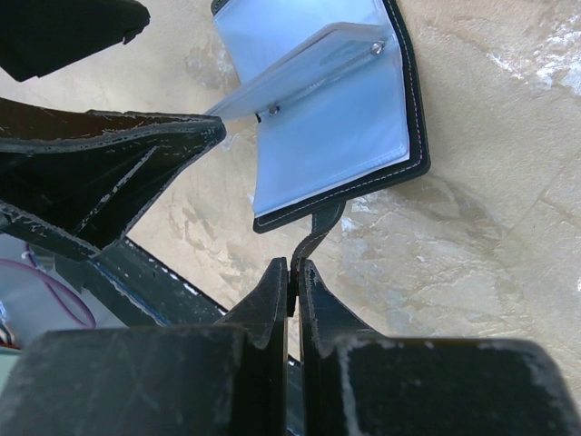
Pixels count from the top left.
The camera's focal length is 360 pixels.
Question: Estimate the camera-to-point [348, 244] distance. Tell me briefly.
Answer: It's 22.2 cm away.

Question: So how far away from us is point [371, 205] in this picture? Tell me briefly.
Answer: That's 20.6 cm.

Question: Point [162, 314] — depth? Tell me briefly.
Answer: Maybe 36.1 cm.

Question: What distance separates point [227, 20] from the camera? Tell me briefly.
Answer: Somewhere near 21.6 cm.

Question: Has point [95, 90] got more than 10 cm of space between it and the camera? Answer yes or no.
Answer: Yes

